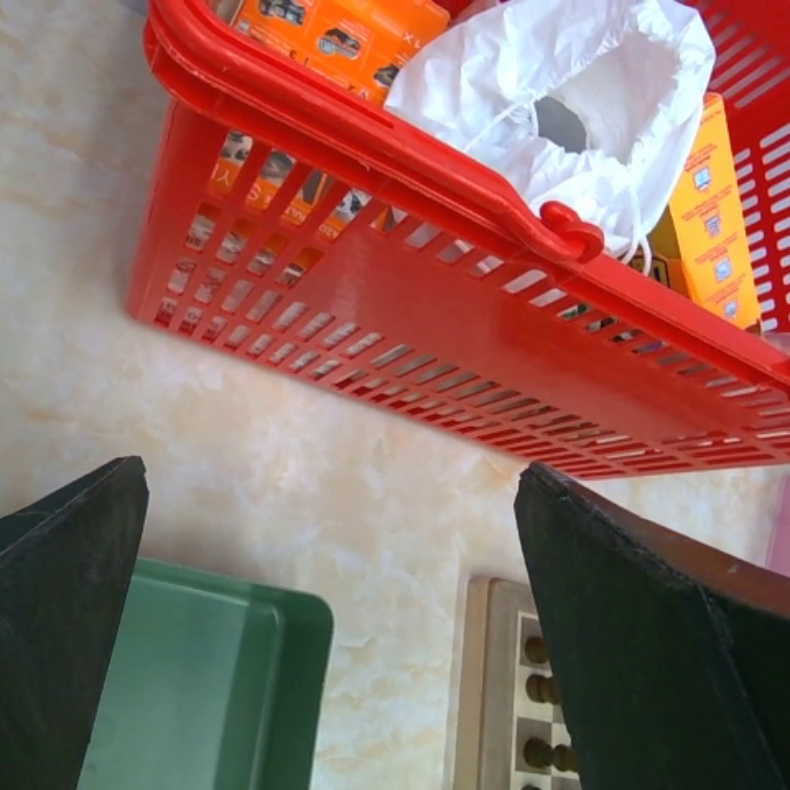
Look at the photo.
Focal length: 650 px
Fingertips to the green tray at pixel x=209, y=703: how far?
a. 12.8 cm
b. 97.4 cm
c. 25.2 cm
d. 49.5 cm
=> c. 25.2 cm
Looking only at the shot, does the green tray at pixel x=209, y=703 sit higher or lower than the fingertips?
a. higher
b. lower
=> b. lower
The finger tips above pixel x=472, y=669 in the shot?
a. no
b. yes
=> b. yes
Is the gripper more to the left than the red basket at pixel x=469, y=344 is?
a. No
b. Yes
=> b. Yes
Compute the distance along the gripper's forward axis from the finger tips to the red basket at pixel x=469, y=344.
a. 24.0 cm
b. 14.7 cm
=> b. 14.7 cm
